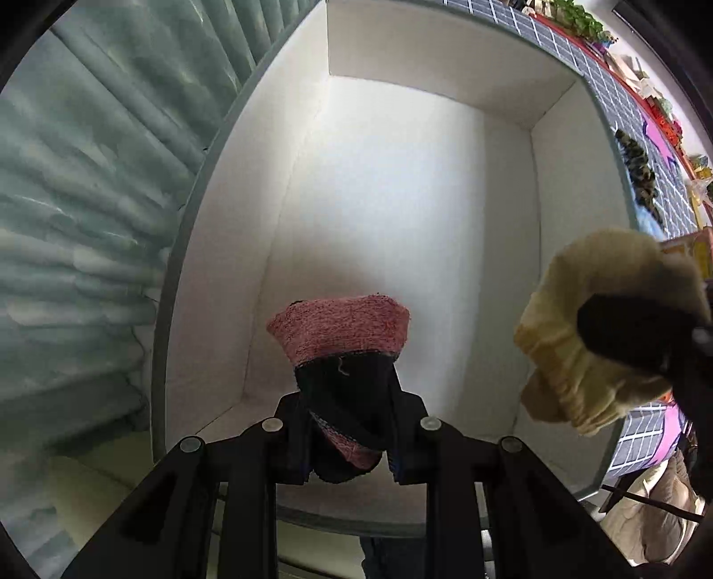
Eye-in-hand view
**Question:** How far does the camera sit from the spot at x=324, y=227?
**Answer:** approx. 17.5 cm

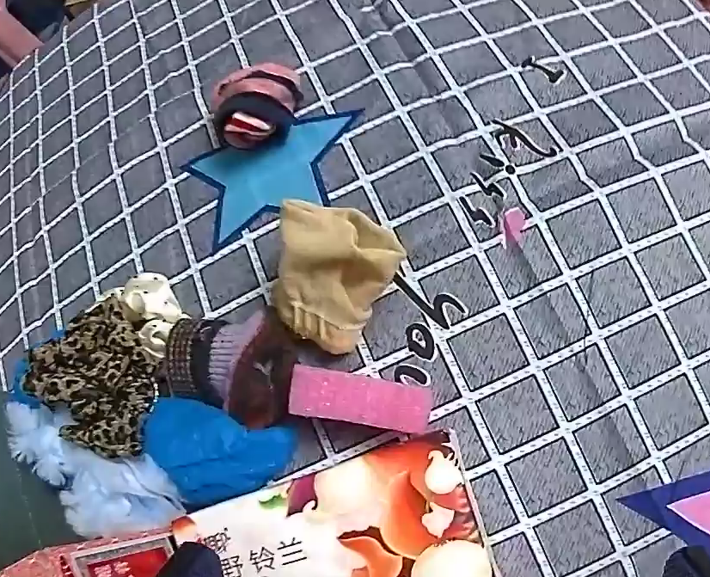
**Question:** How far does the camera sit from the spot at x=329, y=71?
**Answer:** approx. 38.1 cm

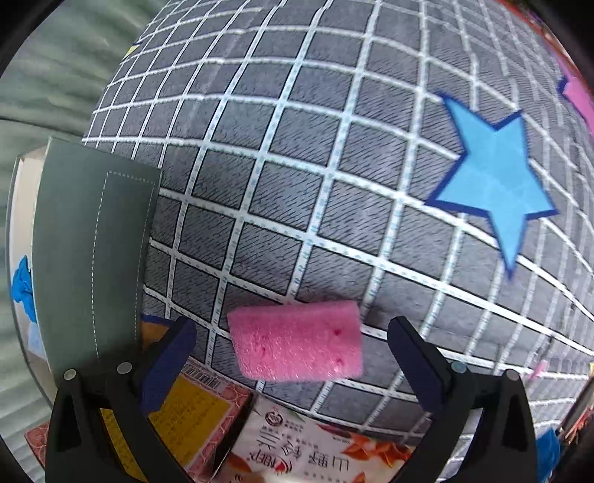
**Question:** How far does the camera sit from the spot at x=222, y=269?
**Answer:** approx. 13.6 cm

